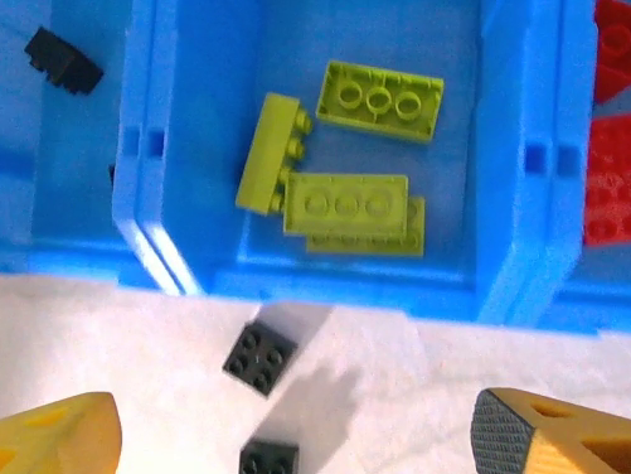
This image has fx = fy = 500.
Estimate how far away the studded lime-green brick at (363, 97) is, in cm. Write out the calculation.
True size: about 6.6 cm
Opposite edges: (322, 90), (438, 112)
Size in the image = sqrt((438 - 322)^2 + (112 - 90)^2) = 118 px
Distance = focal length * true size / size in the image = 500 * 6.6 / 118 = 28.0 cm
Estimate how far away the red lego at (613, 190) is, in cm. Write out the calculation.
True size: about 6.2 cm
Opposite edges: (603, 119), (621, 242)
Size in the image = sqrt((621 - 603)^2 + (242 - 119)^2) = 124 px
Distance = focal length * true size / size in the image = 500 * 6.2 / 124 = 25.0 cm
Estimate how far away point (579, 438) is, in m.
0.070
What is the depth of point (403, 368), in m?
0.284
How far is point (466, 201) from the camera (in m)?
0.273
